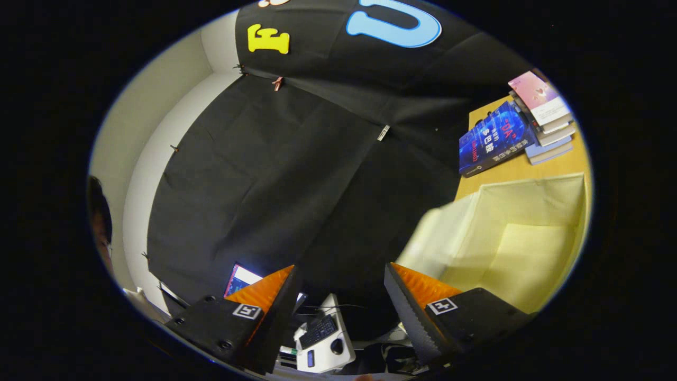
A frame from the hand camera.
deeper object, the black cloth wall located at (275, 174) vs point (485, 159) - the black cloth wall located at (275, 174)
deeper object, point (211, 179) vs point (247, 281) - point (211, 179)
point (332, 178) distance from viewpoint - 0.833 m
the black cloth wall located at (275, 174) to point (316, 234) straight line - 0.382 m
lens-to-point (345, 110) distance - 0.866 m
